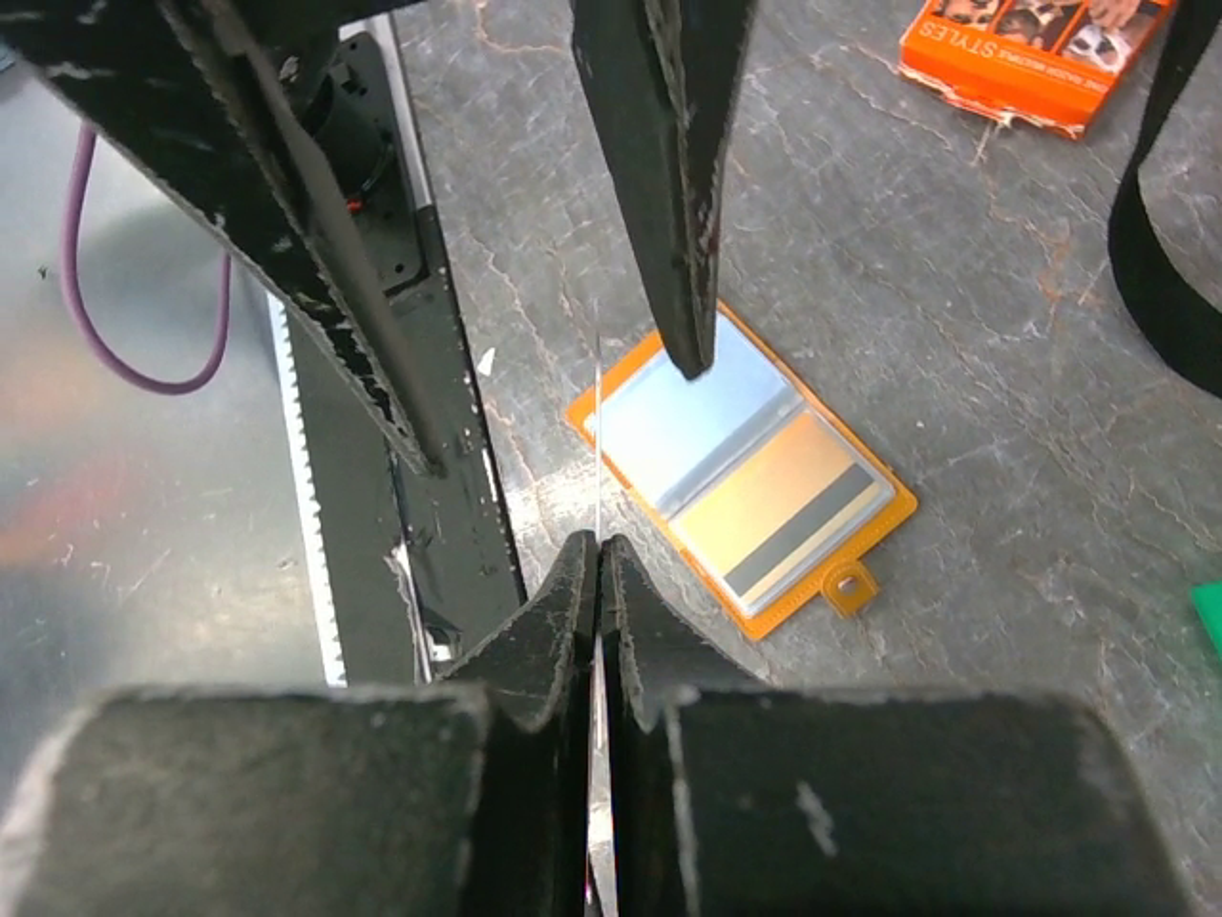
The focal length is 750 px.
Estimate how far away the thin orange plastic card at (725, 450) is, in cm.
38.2
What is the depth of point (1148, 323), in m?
0.33
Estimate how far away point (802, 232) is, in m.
0.40
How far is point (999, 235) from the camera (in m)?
0.37
